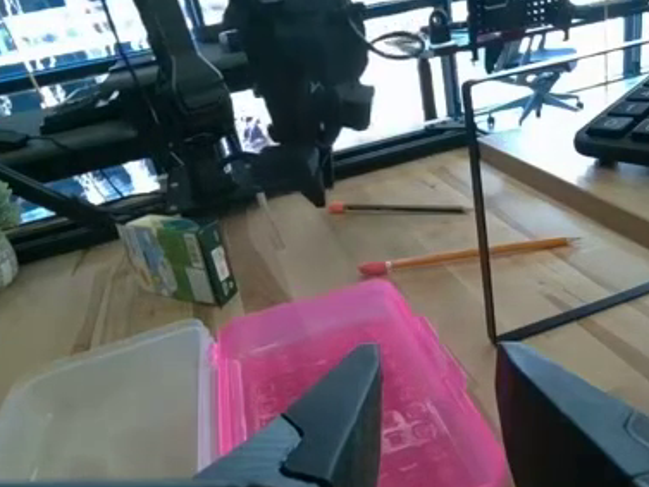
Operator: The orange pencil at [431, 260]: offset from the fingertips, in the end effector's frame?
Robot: right 0.9 inches, down 4.5 inches and forward 15.1 inches
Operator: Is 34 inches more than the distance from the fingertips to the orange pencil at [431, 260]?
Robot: yes
